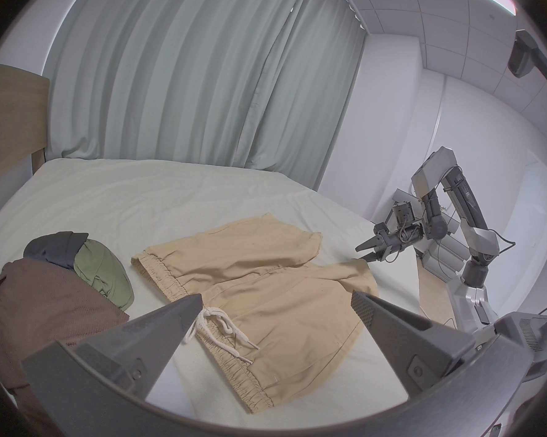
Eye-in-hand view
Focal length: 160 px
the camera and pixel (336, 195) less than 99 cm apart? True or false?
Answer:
False
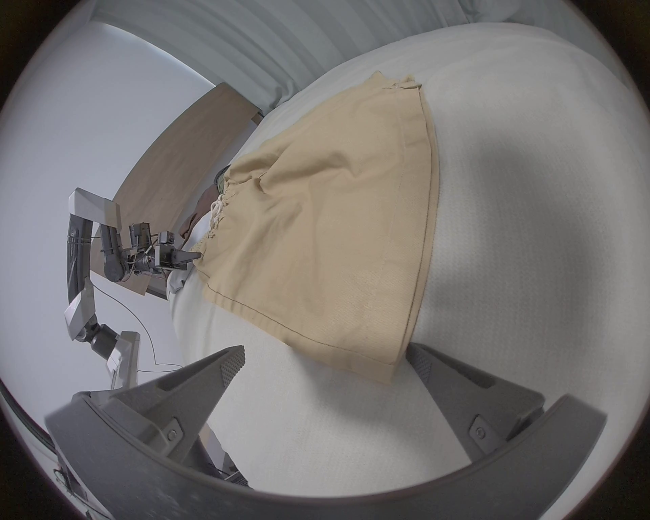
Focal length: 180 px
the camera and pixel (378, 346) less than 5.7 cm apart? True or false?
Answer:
False
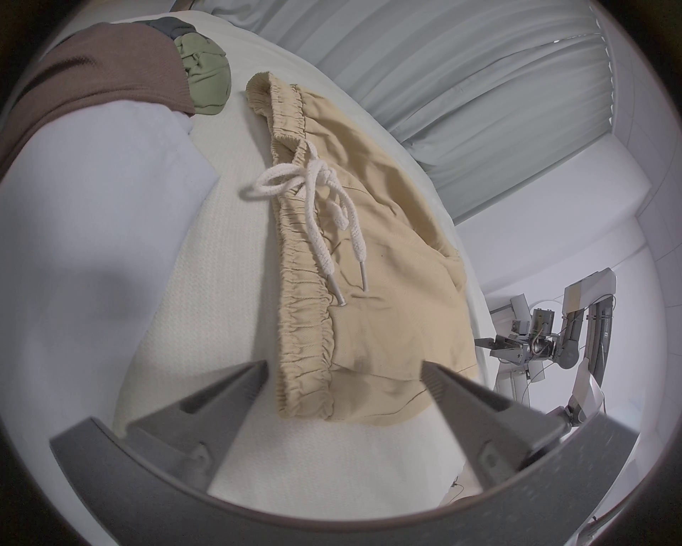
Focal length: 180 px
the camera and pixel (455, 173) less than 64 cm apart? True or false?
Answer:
False
